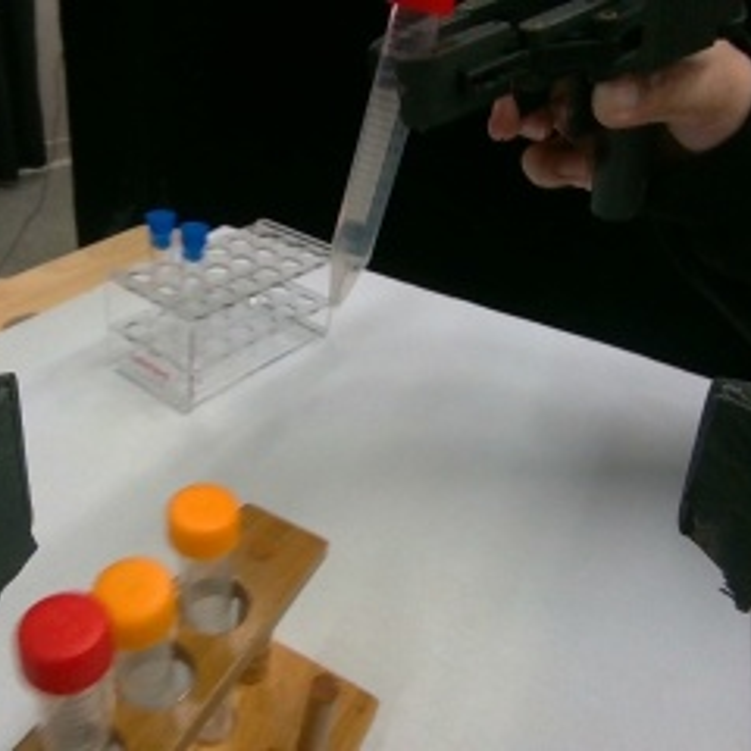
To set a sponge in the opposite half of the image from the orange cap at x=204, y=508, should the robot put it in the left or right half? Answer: right
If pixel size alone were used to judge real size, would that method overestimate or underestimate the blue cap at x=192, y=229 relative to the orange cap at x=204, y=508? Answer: underestimate
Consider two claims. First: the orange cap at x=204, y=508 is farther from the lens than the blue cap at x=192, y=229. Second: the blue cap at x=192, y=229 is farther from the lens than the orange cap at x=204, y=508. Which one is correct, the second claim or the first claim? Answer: the second claim
